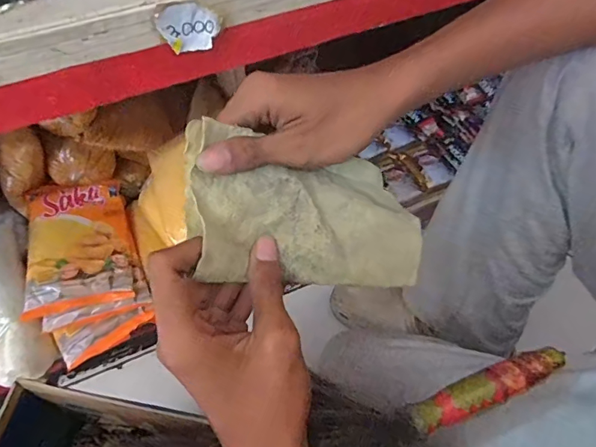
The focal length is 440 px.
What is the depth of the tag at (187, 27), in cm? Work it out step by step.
Endpoints: (154, 27), (221, 27)
True span: about 4.7 cm
Span in pixels = 221 - 154 = 67 px
Distance = focal length * true span / span in pixels = 440 * 4.7 / 67 = 30.9 cm
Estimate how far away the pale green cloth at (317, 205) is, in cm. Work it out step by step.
Endpoints: (186, 223), (420, 223)
True span: about 14.6 cm
Span in pixels = 420 - 186 = 234 px
Distance = focal length * true span / span in pixels = 440 * 14.6 / 234 = 27.5 cm
